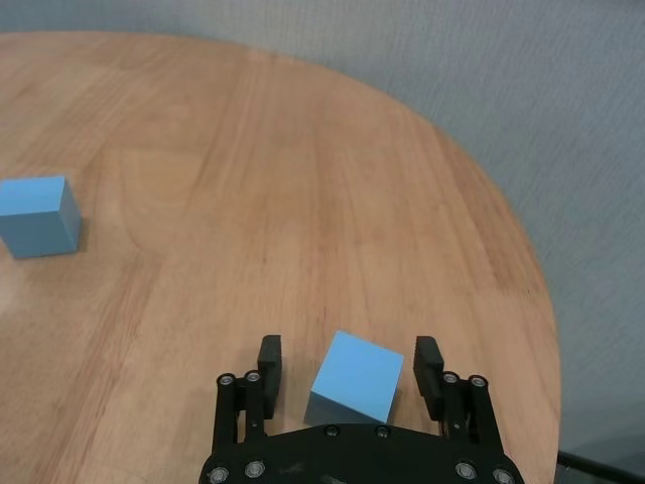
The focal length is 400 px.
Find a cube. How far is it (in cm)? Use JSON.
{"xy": [38, 212], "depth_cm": 19.5}
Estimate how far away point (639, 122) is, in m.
0.418
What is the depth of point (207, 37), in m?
0.480
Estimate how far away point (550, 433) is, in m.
0.178
